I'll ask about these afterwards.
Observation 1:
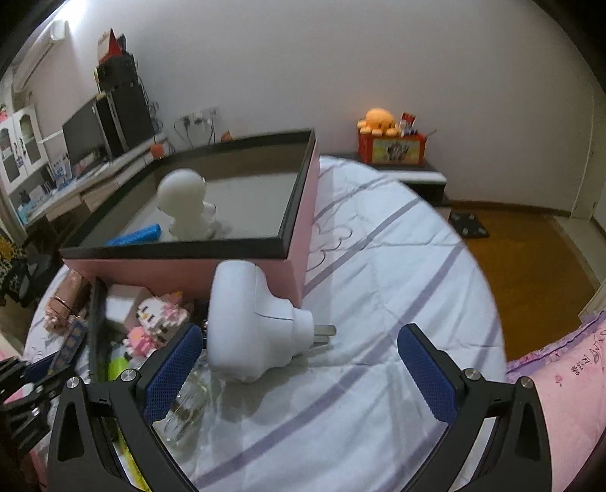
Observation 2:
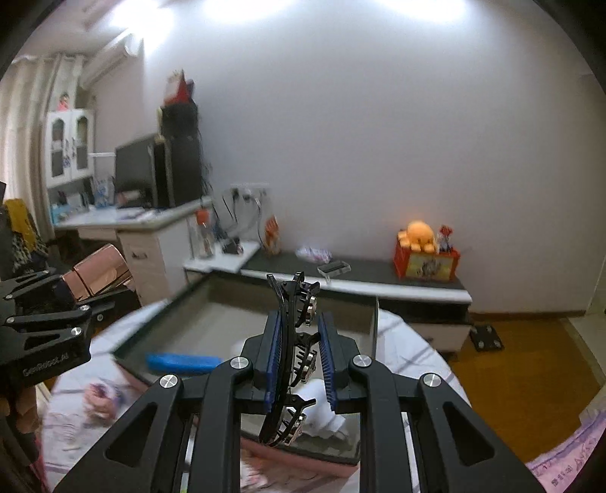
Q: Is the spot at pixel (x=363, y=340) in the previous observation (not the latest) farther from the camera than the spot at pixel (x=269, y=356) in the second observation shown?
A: Yes.
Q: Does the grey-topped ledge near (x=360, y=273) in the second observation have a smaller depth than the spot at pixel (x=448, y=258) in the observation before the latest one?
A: No.
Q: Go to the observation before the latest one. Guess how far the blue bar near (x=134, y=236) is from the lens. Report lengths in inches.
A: 8.6 inches.
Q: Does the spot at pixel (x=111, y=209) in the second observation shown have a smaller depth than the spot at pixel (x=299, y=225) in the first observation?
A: No.
